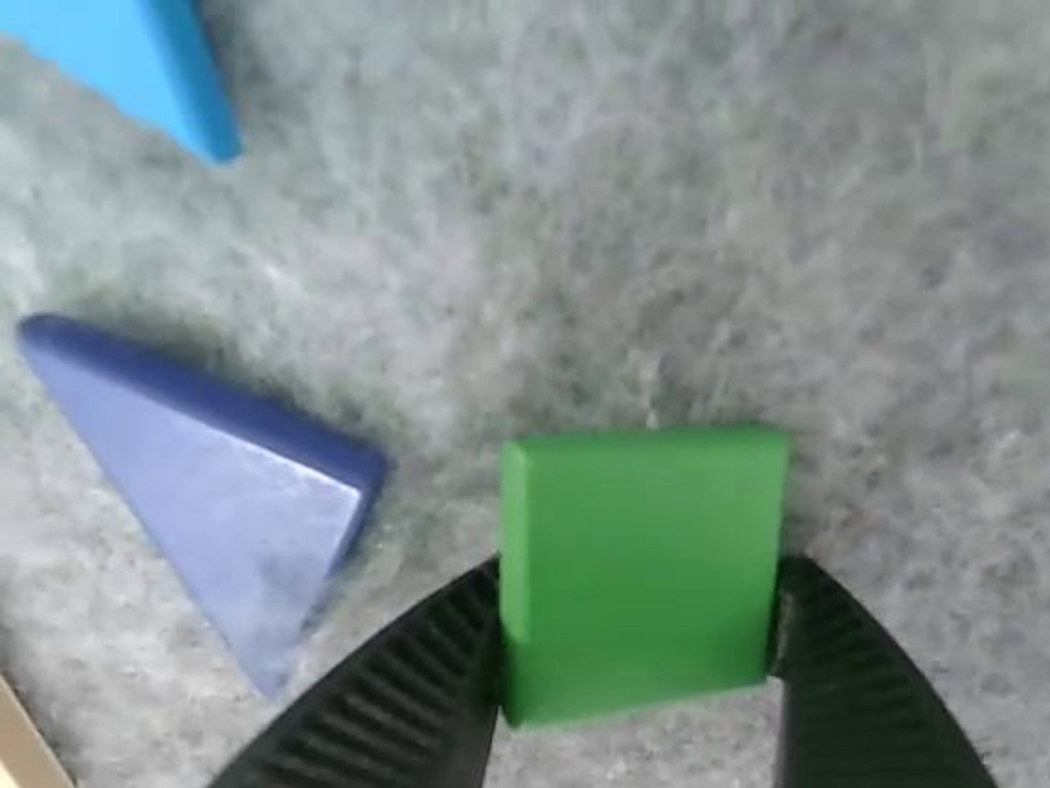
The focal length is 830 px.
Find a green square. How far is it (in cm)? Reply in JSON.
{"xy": [643, 533], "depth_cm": 10.2}
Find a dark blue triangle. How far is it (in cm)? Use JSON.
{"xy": [246, 491], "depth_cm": 11.1}
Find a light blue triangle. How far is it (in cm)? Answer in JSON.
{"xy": [136, 50], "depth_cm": 8.4}
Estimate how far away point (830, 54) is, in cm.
8.8
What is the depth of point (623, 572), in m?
0.104
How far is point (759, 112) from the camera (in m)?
0.091
